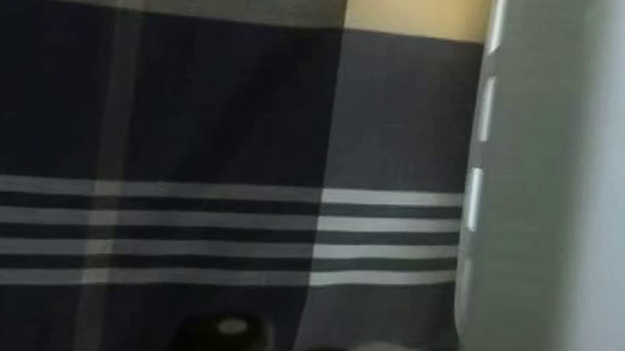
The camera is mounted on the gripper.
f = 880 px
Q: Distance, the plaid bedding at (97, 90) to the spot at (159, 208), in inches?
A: 1.9in
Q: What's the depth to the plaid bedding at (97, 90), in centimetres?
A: 32.8cm
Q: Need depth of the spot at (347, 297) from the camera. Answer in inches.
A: 13.6in
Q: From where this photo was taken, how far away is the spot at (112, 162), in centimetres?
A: 33.1cm
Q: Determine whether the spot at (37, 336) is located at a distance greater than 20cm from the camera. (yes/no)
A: yes
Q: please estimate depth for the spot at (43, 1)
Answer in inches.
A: 12.7in
